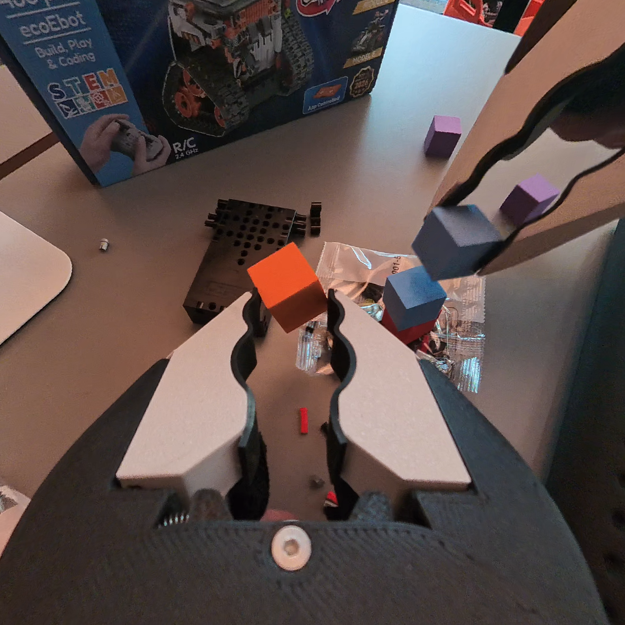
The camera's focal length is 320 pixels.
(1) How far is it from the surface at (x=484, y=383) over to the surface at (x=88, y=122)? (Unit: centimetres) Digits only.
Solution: 35.3
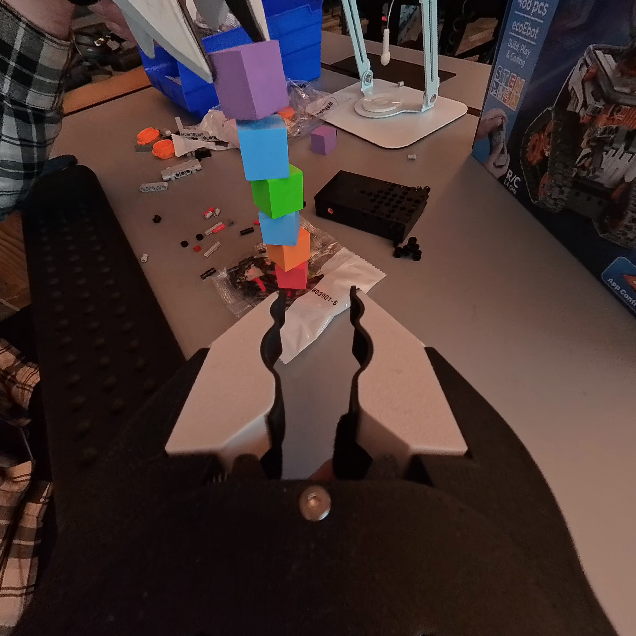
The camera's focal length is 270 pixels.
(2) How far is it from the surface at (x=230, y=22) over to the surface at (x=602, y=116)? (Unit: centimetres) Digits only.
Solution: 53.5
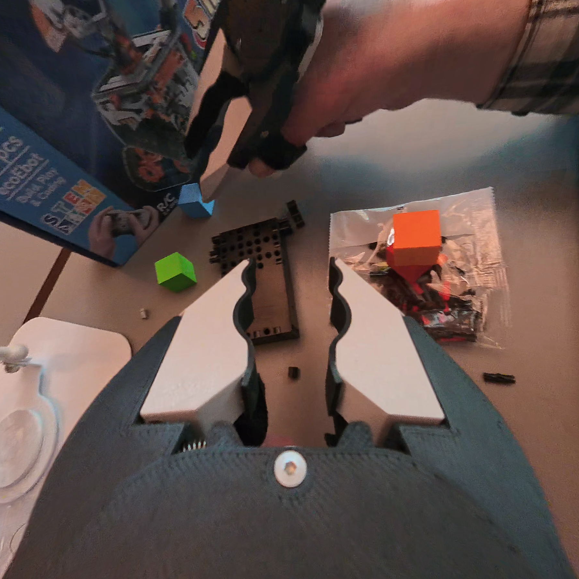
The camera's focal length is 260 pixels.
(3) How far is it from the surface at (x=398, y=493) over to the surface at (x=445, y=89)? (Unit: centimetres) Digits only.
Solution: 22.2
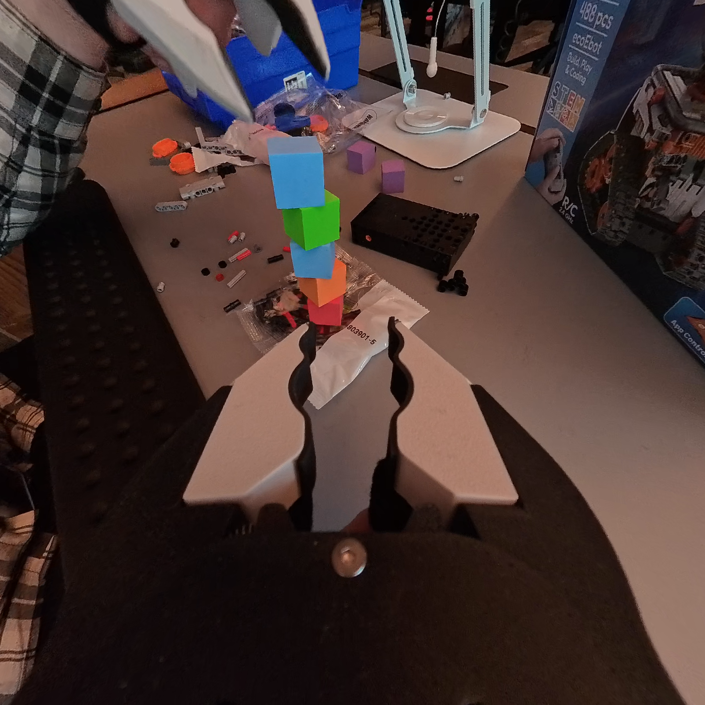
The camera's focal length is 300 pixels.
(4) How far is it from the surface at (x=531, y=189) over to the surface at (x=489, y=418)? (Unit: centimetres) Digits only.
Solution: 35.8
